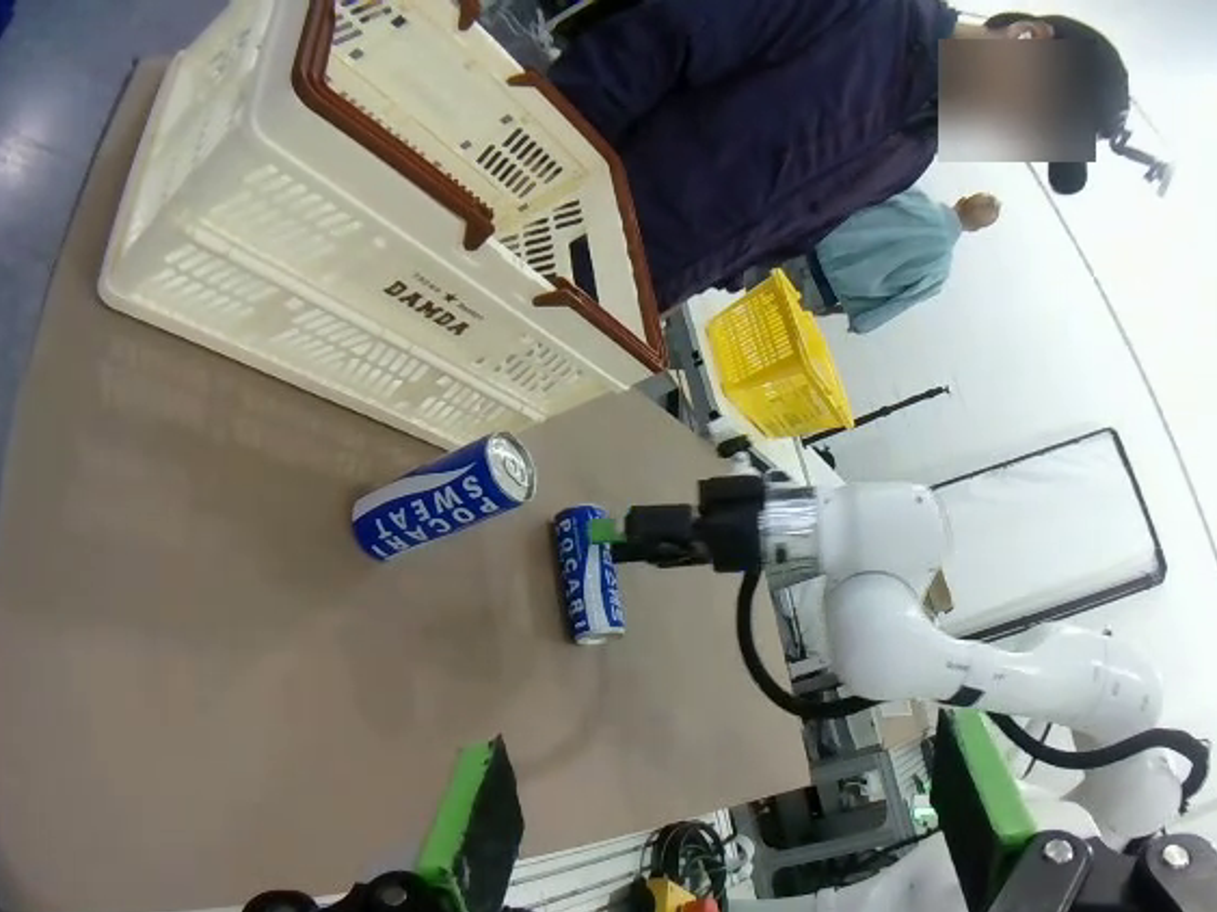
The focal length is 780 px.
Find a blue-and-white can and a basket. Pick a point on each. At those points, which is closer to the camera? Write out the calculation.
Blue-and-white can: pixel (595, 617), depth ≈ 73.9 cm
Basket: pixel (349, 182), depth ≈ 35.3 cm
Compare the depths: 35.3 < 73.9
Closer to the camera: basket
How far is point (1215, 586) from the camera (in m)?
3.656
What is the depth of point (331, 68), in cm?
50.3
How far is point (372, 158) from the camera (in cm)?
34.3
